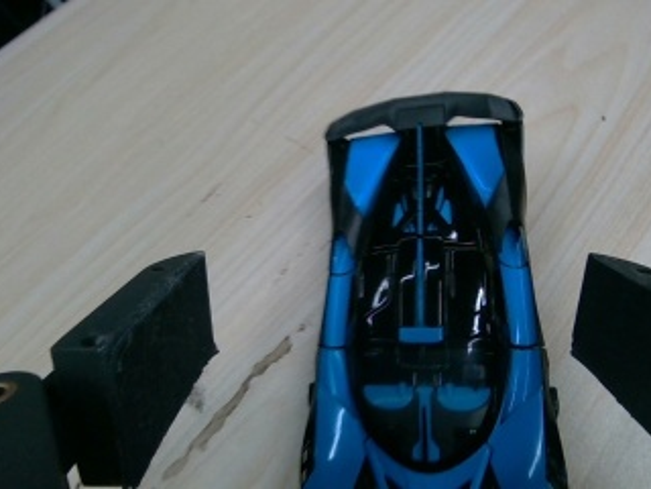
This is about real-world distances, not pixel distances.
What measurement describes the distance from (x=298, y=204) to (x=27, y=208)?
0.154 meters

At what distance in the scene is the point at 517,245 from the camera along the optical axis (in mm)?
120

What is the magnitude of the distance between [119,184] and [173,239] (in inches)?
2.17

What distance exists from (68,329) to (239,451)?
99 millimetres

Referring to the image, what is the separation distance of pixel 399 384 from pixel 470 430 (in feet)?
0.066

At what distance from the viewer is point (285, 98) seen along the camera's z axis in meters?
0.228

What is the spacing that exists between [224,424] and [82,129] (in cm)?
20.0

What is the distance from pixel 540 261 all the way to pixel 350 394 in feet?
0.274

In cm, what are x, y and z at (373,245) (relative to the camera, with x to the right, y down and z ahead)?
(1.5, 0.0, 13.2)

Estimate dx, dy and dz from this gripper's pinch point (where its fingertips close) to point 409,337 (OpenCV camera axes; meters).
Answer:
(0.006, 0.017, 0.004)

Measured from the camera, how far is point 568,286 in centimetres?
14.3

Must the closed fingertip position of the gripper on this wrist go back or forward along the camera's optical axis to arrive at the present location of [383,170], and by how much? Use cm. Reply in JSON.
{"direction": "forward", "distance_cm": 2.6}

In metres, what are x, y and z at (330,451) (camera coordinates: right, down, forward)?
(0.001, 0.051, 0.109)

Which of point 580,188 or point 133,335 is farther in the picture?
point 580,188

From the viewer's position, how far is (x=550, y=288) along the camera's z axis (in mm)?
144

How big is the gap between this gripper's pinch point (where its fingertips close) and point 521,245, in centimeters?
4.0

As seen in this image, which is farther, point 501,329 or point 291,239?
point 291,239

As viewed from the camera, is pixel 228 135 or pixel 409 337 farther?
pixel 228 135

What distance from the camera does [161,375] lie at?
0.250 ft

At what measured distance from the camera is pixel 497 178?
0.421 feet

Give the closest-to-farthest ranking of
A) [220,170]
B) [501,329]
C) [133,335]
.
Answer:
[133,335] → [501,329] → [220,170]

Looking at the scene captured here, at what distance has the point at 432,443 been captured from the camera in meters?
0.105

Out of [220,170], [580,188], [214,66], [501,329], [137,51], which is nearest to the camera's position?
[501,329]

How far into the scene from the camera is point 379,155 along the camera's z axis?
141 mm

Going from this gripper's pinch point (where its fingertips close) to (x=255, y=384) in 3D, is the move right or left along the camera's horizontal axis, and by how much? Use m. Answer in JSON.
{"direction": "left", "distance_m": 0.042}

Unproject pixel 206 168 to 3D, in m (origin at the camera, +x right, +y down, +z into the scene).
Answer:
(-0.058, -0.037, 0.219)

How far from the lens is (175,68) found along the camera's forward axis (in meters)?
0.269
